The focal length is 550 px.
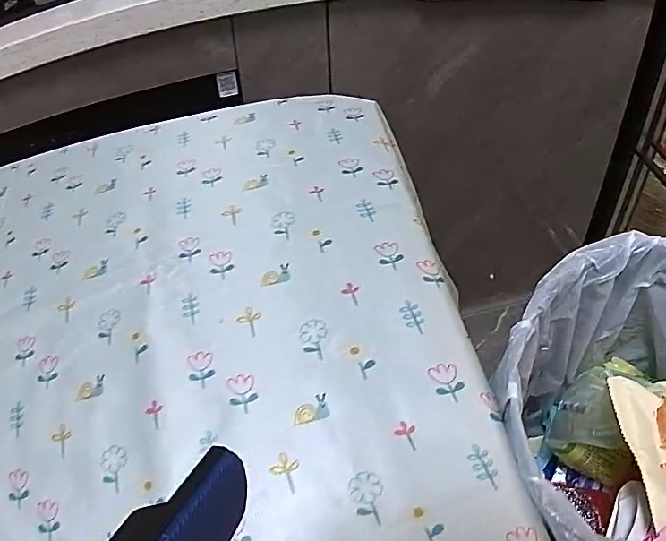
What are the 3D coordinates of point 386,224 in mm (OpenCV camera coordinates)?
(35, -31, 369)

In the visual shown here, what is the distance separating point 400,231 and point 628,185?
0.79 metres

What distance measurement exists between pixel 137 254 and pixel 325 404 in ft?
0.60

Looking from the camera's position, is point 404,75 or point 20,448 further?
point 404,75

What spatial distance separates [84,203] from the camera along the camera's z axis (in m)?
0.42

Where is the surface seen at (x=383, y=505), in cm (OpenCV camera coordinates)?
(2.0, 11.0, 24.2)

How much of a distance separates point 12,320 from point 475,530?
331mm

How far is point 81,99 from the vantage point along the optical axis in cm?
64.8

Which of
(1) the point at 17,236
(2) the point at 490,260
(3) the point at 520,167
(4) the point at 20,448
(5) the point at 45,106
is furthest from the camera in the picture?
(2) the point at 490,260

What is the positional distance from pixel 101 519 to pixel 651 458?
325 millimetres

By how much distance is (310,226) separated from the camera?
37.5 cm

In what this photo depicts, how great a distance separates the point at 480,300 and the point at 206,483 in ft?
3.63

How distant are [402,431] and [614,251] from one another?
0.615ft

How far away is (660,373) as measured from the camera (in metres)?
0.40

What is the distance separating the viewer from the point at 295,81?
708mm

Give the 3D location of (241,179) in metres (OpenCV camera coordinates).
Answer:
(-0.072, -0.069, 0.420)

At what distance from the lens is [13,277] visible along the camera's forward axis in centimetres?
37.8

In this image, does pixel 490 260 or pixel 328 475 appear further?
pixel 490 260

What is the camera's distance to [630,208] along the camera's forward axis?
997 mm

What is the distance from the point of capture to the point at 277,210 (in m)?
0.39

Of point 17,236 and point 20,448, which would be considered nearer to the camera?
point 20,448

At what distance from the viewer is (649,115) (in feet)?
2.70

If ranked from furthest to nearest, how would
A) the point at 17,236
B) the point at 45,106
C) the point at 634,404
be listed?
the point at 45,106 → the point at 17,236 → the point at 634,404
